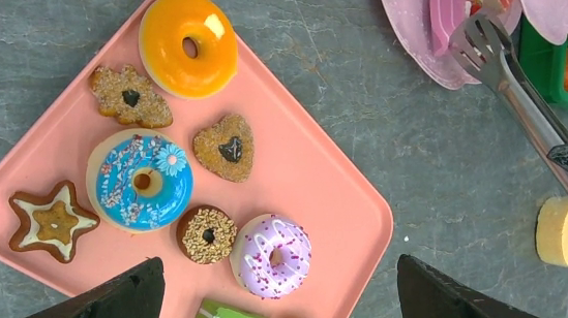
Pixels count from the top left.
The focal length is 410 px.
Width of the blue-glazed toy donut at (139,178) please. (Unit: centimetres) About 6.7 centimetres
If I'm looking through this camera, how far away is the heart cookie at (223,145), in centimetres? About 31.0 centimetres
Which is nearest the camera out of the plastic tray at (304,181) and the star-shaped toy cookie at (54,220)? The star-shaped toy cookie
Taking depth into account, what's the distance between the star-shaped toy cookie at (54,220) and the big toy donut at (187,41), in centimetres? About 14.6 centimetres
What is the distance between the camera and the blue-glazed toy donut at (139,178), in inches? About 10.9 inches
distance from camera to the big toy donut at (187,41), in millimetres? About 276 millimetres
